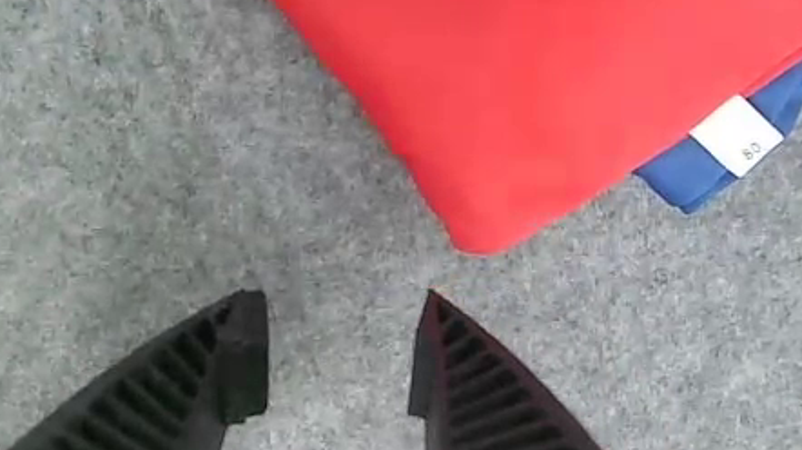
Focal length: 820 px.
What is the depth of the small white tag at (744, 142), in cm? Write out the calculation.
True size ≈ 1.6 cm
Opposite edges: (713, 112), (761, 159)
Size in the image = √((761 - 713)² + (159 - 112)²) = 67 px
Depth = focal length · true size / size in the image = 820 · 1.6 / 67 = 19.6 cm
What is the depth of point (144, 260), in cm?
24.0
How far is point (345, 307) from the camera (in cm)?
24.6
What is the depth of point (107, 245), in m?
0.24
